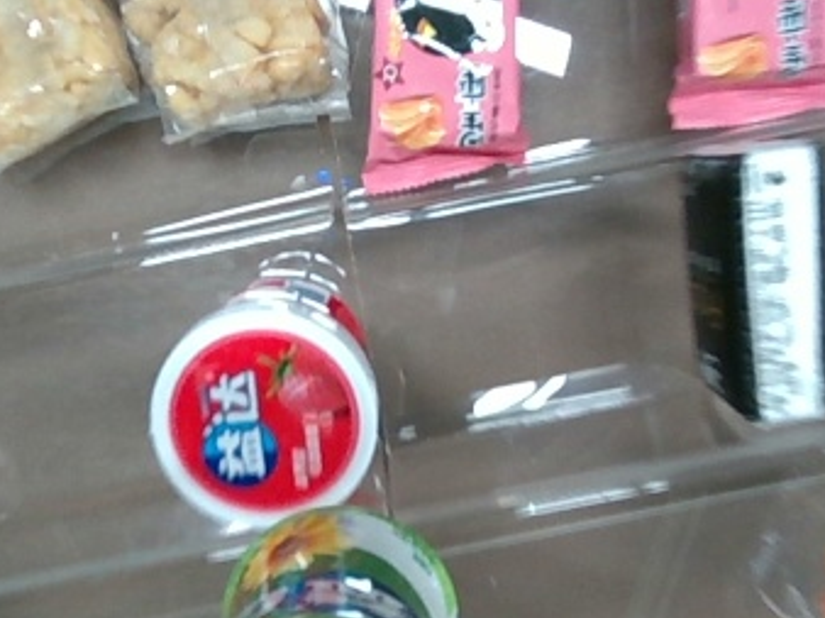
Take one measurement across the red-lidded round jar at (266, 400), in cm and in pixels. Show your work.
Actual span: about 5.5 cm
Edge pixels: (151, 439), (368, 367)
Span in pixels = sqrt((368 - 151)^2 + (439 - 367)^2) = 229 px
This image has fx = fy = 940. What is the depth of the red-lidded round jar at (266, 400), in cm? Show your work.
Depth = focal length * actual span / span in pixels = 940 * 5.5 / 229 = 22.6 cm
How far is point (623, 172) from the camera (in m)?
0.375
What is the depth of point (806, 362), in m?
0.254
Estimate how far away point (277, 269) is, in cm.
37.8
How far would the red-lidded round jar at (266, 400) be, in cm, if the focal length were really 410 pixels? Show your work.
Depth = focal length * actual span / span in pixels = 410 * 5.5 / 229 = 9.8 cm
